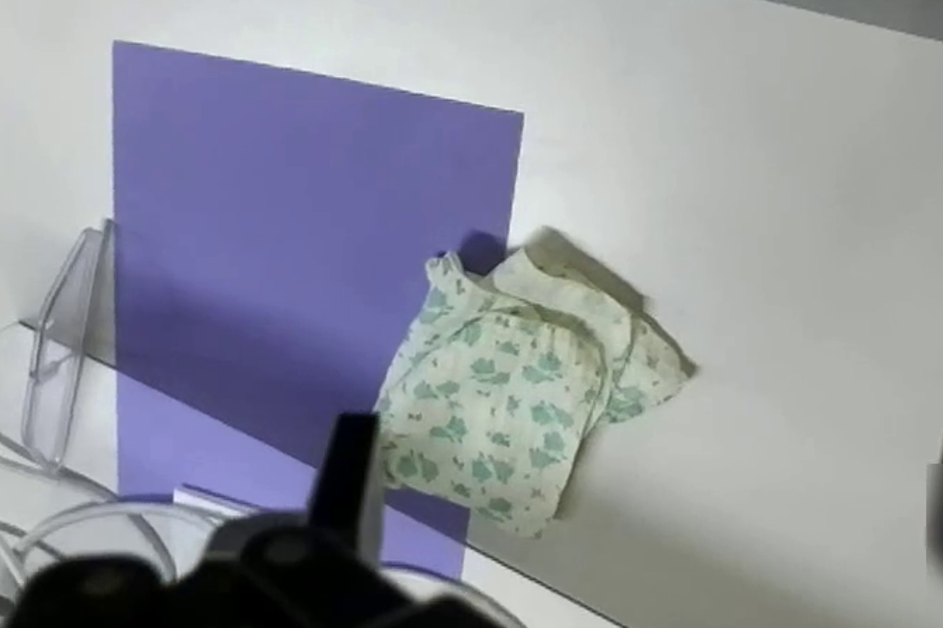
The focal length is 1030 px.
Query: For my lab report, what is the width of the cloth, in mm? Format: JSON
Result: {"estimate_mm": 129}
Query: Measure the cloth for me, longest side. (in mm) Format: JSON
Result: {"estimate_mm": 193}
Query: How far off is the cloth from whoever took this picture, in mm? Format: JSON
Result: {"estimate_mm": 609}
